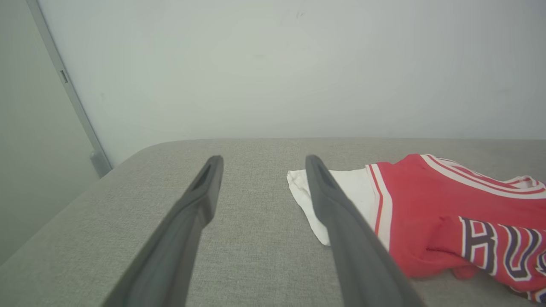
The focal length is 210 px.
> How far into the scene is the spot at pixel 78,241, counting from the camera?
The spot at pixel 78,241 sits 254 millimetres from the camera.
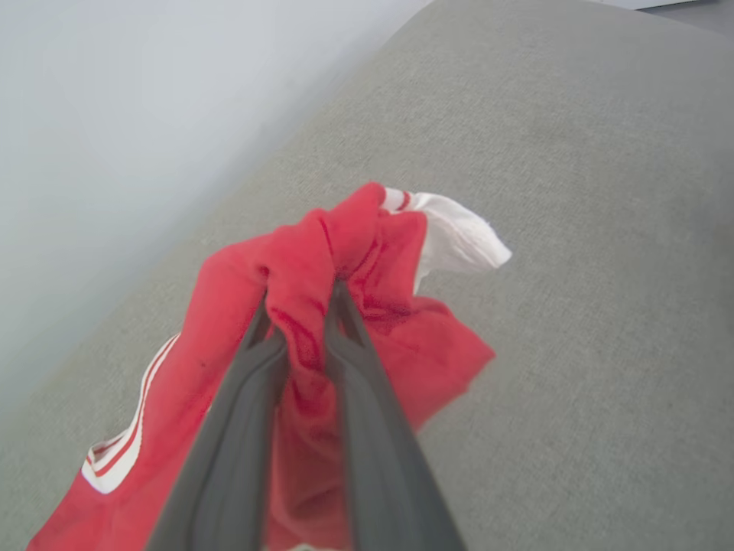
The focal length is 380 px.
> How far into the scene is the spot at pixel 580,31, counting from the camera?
The spot at pixel 580,31 sits 443 millimetres from the camera.
